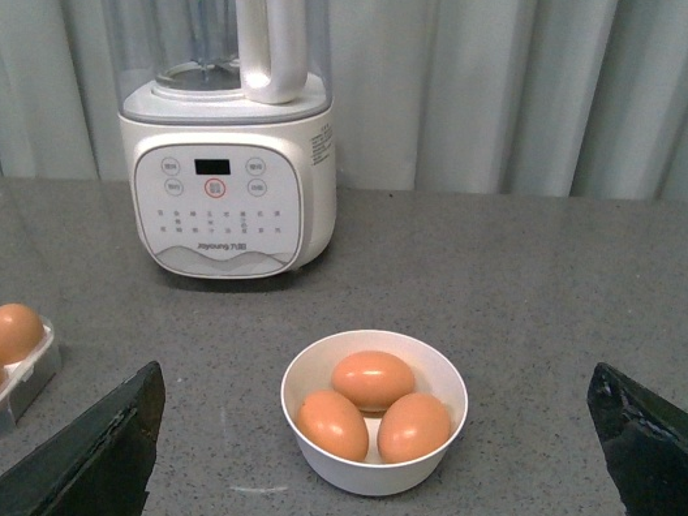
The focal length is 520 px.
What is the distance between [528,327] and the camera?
0.472 metres

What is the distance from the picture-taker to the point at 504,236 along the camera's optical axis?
2.060ft

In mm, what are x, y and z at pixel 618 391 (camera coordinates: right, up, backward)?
(49, -24, -94)

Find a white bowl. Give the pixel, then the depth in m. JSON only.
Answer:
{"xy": [375, 472], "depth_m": 0.294}

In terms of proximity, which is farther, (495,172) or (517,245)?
(495,172)

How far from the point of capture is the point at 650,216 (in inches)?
26.77

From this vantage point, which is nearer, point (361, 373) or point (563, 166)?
point (361, 373)

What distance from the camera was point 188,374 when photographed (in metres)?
0.410

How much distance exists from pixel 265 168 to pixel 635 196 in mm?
562

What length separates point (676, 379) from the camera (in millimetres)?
418

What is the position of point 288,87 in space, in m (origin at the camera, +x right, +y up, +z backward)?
(-0.046, 0.142, -0.432)

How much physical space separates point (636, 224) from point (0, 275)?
74.6 centimetres

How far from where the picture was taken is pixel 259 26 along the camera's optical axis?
416 mm

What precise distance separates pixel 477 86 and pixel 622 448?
652mm

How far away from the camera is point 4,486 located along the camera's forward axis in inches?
2.59

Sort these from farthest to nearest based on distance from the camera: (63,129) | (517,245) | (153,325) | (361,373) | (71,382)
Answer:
(63,129) > (517,245) > (153,325) > (71,382) > (361,373)

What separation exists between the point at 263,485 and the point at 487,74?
56.1 centimetres

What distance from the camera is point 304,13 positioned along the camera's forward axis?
0.404 metres
